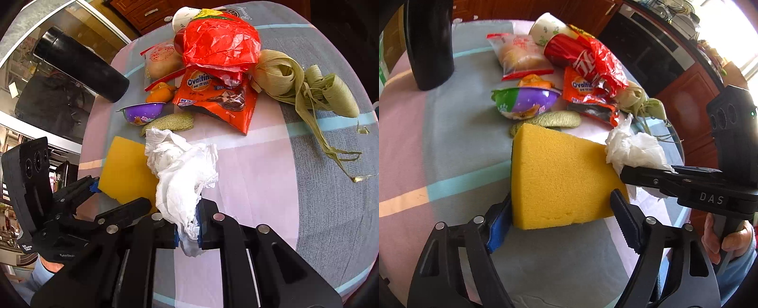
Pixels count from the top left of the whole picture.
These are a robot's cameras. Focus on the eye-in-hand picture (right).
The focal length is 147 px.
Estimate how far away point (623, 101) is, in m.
0.21
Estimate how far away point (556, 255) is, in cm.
11.7
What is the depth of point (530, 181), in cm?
8.7
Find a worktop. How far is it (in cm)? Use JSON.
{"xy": [450, 147], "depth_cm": 11.6}
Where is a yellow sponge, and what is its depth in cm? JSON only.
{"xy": [559, 180], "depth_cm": 9.8}
